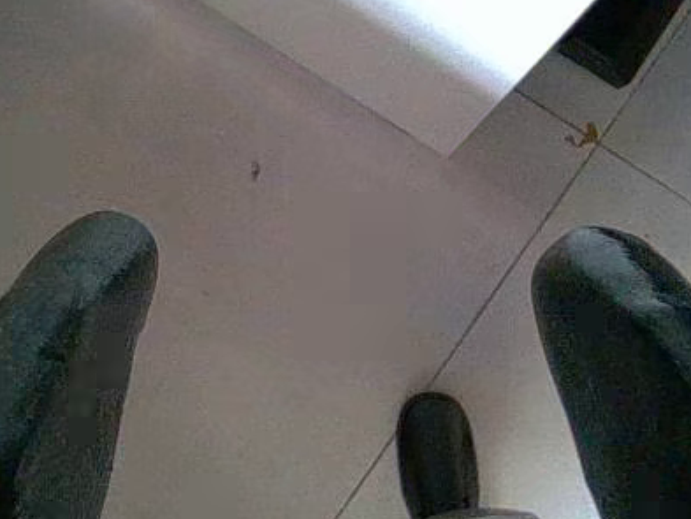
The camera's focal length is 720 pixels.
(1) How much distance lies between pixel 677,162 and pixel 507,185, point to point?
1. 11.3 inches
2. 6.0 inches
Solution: 2
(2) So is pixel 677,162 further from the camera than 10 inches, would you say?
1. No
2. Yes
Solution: 2
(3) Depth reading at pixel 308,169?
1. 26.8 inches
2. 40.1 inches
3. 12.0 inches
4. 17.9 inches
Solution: 1
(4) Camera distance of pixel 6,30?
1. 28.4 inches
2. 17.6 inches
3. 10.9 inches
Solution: 1
